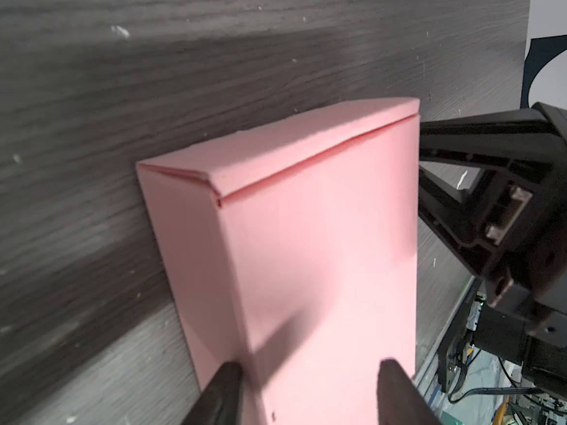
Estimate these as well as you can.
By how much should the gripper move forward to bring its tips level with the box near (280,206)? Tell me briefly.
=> The box near (280,206): 16 millimeters.
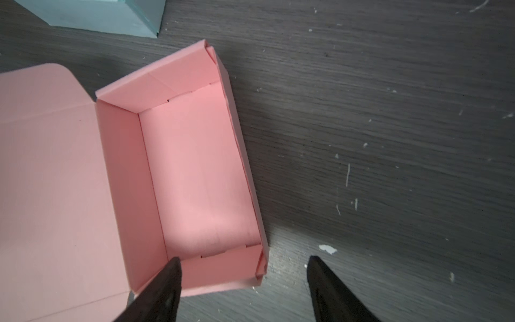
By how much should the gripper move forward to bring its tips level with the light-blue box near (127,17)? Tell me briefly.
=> The light-blue box: 132 millimeters.
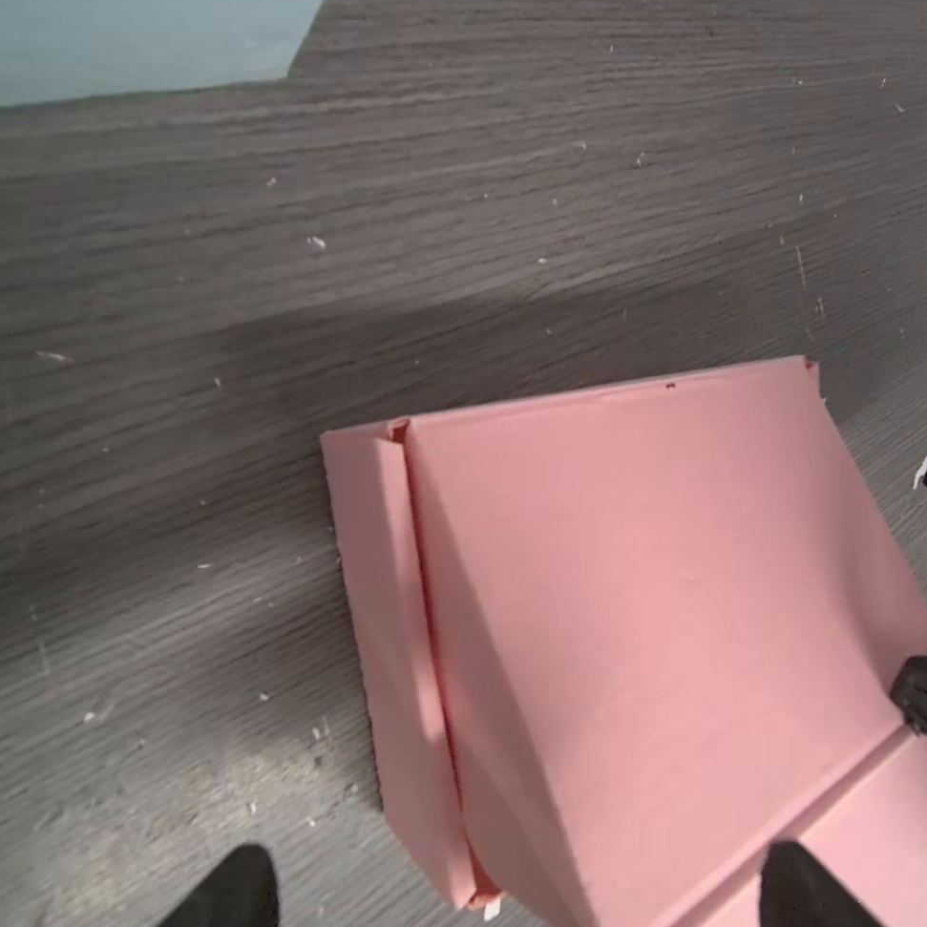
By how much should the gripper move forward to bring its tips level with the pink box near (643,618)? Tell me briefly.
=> The pink box near (643,618): 50 millimeters.
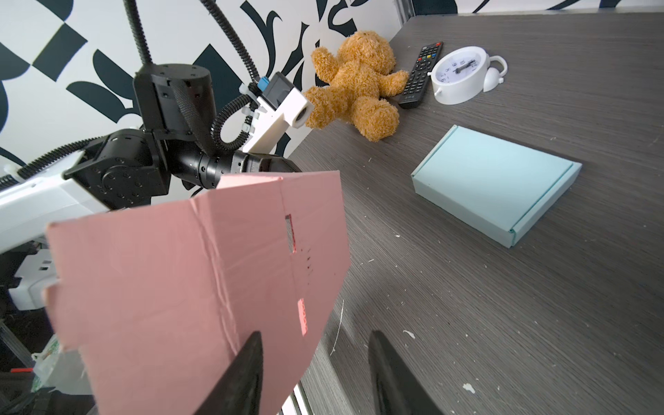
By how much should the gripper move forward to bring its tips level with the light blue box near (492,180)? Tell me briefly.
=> The light blue box: 216 millimeters.
